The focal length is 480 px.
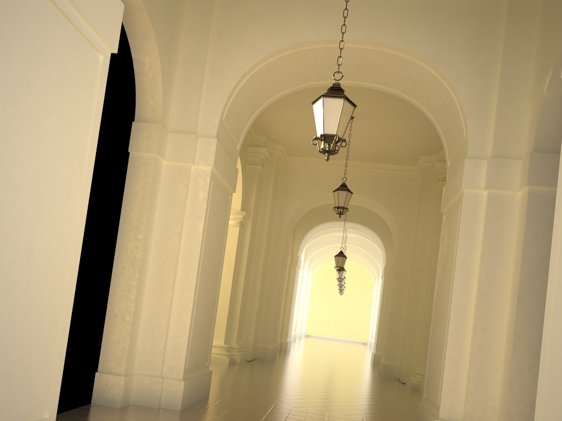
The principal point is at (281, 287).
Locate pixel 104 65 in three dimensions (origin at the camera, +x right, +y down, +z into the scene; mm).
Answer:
(-1454, -1828, 3961)

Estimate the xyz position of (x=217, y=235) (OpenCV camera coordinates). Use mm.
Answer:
(-1039, -832, 7813)

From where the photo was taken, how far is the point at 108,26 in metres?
3.88

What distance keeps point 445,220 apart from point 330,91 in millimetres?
3371

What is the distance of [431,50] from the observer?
680 centimetres

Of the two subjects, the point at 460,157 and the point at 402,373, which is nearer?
the point at 460,157

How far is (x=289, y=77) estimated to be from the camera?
7.95 meters

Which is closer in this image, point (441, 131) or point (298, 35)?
point (298, 35)

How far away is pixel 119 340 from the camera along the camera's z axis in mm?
6680

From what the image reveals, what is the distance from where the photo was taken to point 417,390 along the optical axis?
1260 centimetres

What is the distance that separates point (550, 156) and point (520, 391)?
2981mm

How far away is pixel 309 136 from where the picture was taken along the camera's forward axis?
1352 cm

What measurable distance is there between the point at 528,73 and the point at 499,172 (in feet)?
4.69

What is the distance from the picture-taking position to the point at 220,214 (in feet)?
25.8

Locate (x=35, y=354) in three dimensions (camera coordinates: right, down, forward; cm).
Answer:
(-179, 49, 352)

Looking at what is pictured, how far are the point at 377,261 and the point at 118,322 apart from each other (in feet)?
76.5

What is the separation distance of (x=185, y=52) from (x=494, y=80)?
4.47 meters

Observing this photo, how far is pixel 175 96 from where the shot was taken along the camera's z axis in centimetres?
714

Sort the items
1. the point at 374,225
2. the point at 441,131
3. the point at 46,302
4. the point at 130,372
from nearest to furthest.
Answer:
the point at 46,302 → the point at 130,372 → the point at 441,131 → the point at 374,225

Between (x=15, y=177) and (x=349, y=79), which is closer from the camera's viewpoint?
(x=15, y=177)

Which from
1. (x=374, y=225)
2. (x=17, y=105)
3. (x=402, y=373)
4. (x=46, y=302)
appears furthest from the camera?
(x=374, y=225)

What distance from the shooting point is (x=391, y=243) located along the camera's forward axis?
19.5 meters

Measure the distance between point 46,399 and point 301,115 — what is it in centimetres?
1021
